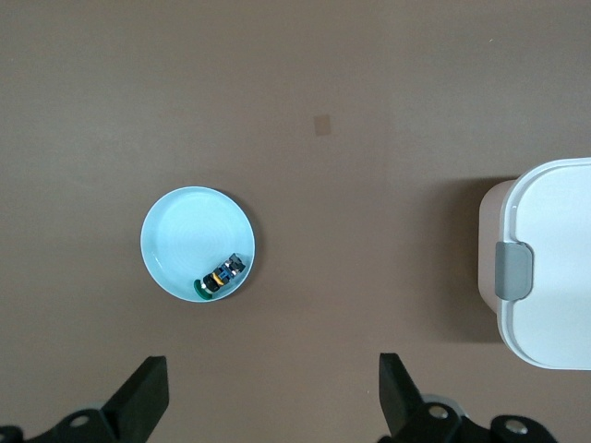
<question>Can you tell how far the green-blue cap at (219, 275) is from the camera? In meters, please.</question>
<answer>0.541 meters.</answer>
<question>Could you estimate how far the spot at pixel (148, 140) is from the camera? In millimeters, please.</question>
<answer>567 millimeters.</answer>
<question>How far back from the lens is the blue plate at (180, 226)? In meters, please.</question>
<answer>0.580 meters.</answer>
